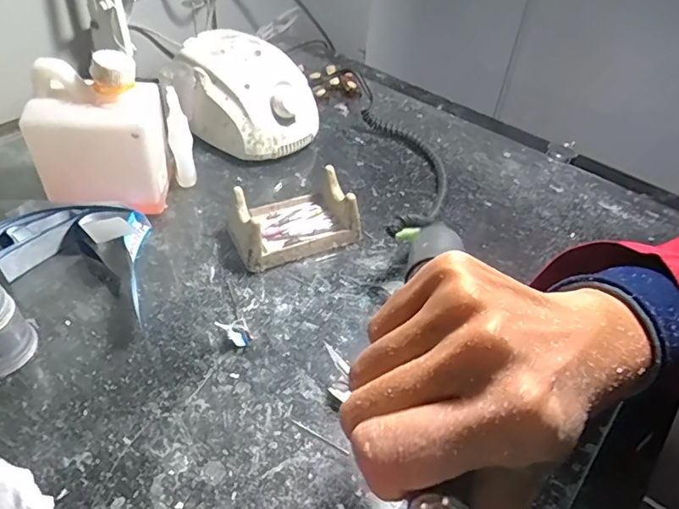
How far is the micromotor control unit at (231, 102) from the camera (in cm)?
51.5
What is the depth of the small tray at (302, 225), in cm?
42.2
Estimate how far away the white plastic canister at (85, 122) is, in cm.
40.8
